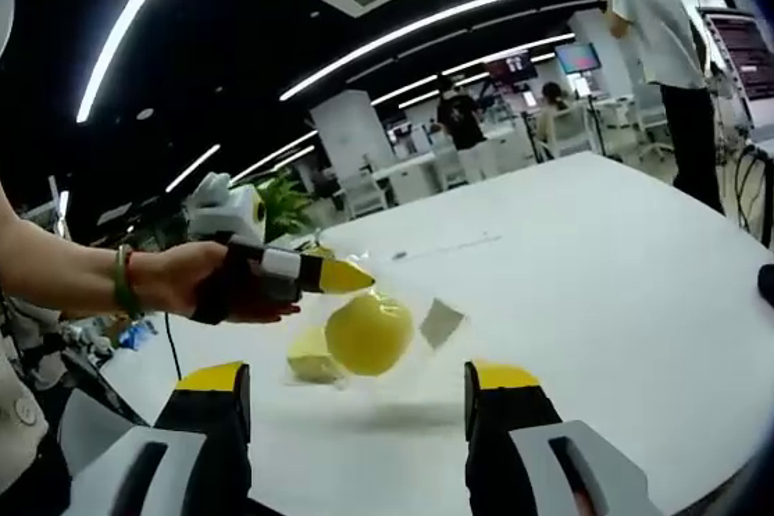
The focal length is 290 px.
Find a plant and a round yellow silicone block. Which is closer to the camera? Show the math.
Plant: pixel (285, 200), depth ≈ 93.6 cm
Round yellow silicone block: pixel (368, 331), depth ≈ 24.4 cm
Compare the depths: 24.4 < 93.6
Closer to the camera: round yellow silicone block
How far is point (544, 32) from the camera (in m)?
4.132
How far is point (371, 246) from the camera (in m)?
0.892
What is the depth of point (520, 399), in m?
0.072
